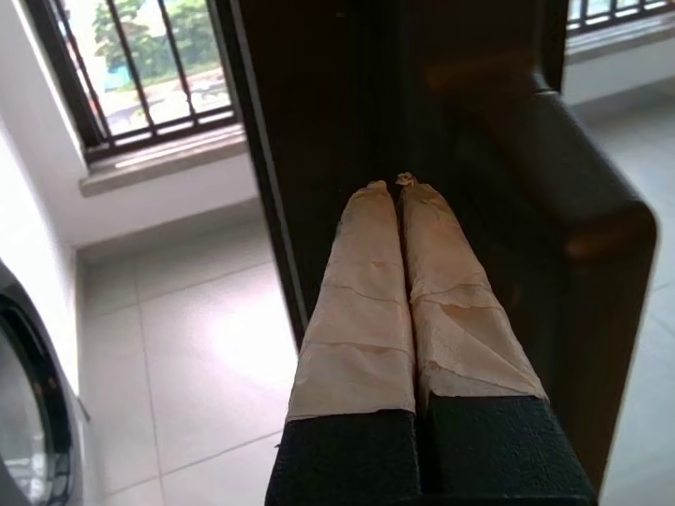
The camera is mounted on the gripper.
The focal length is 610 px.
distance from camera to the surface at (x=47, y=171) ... 1.699 m
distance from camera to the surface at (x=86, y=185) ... 1.766 m
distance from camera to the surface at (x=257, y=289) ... 1.738 m
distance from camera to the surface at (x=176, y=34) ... 1.734 m
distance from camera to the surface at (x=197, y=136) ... 1.905 m
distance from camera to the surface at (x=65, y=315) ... 1.526 m
